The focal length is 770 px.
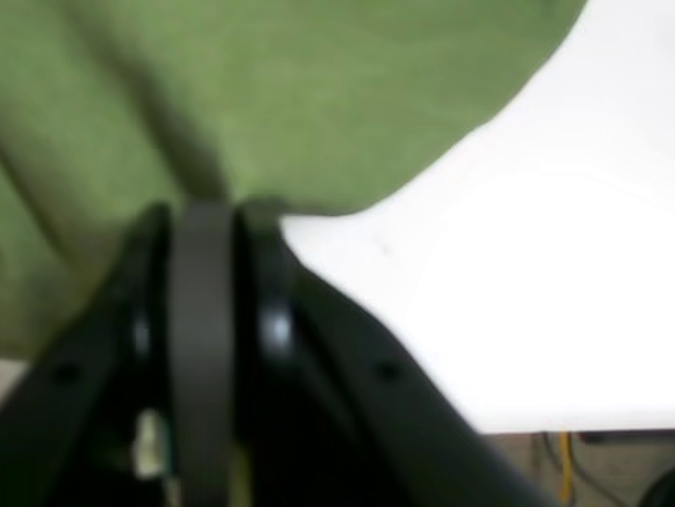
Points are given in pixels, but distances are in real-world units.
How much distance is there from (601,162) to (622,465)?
83.2 centimetres

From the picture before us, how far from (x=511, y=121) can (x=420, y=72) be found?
0.025m

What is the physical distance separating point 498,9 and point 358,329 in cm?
12.8

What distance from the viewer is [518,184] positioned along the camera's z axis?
19.4 cm

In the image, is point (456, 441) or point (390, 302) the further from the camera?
point (390, 302)

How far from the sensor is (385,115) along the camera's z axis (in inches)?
7.37

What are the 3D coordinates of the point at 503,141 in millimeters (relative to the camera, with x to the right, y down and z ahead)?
(39, -27, 195)

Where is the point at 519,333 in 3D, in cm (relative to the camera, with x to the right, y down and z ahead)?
(4.3, 1.9, 19.2)

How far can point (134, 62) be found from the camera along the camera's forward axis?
0.181 metres

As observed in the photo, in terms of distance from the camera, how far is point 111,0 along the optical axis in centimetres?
18.2

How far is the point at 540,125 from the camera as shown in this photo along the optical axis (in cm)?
19.6

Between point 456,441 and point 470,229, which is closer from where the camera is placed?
point 456,441

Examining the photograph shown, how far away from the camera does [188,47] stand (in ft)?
0.599

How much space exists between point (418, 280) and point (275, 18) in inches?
2.82

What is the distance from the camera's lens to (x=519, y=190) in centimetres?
19.4

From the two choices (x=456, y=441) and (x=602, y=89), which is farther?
(x=602, y=89)

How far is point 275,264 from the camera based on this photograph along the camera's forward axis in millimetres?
97

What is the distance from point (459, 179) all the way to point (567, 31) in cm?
4.3

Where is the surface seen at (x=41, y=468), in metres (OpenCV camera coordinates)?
(-0.027, 0.020, 0.066)

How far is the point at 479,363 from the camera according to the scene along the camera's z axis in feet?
0.625

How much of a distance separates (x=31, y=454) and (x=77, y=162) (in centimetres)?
11.9
